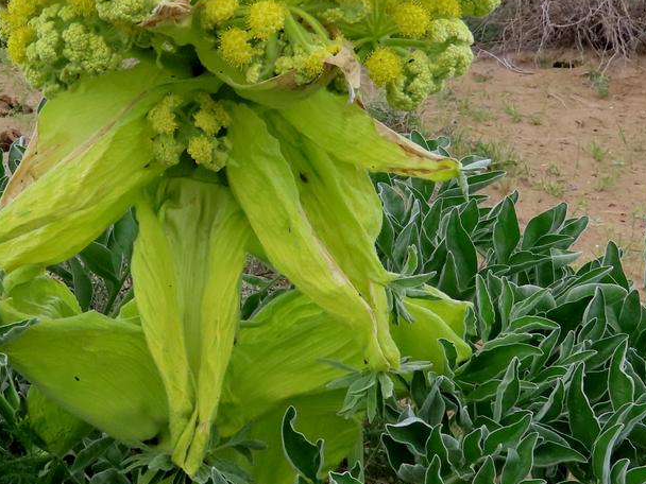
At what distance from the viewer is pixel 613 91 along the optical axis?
28.0 feet

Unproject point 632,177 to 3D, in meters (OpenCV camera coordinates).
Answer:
(1.79, -0.38, 6.58)

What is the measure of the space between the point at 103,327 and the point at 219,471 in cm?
27

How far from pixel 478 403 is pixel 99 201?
2.35 feet

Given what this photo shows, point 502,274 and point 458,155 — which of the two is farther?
point 458,155

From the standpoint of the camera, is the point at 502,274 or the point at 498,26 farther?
the point at 498,26

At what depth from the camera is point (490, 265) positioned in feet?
7.67

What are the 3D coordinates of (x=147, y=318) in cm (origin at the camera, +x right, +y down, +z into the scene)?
(-25, 11, 158)

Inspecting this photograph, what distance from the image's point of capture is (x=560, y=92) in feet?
27.7

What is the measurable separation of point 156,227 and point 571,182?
5.03 meters

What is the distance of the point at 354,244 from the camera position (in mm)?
1574

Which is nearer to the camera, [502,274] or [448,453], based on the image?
[448,453]

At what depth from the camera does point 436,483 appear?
4.84ft

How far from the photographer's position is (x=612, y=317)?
2.13 metres

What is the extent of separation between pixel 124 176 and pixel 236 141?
169 mm

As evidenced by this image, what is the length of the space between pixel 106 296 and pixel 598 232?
3410 millimetres

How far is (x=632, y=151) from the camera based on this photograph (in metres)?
7.15

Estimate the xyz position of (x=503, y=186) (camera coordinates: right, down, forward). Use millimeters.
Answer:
(978, -311, 6139)

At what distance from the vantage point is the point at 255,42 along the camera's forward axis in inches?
56.1

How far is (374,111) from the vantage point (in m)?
6.42

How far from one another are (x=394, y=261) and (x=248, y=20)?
94 centimetres

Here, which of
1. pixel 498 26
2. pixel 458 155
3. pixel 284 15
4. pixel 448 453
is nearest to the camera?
pixel 284 15

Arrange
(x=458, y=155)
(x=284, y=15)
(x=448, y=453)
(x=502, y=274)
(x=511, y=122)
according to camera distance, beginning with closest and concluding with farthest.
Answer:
1. (x=284, y=15)
2. (x=448, y=453)
3. (x=502, y=274)
4. (x=458, y=155)
5. (x=511, y=122)
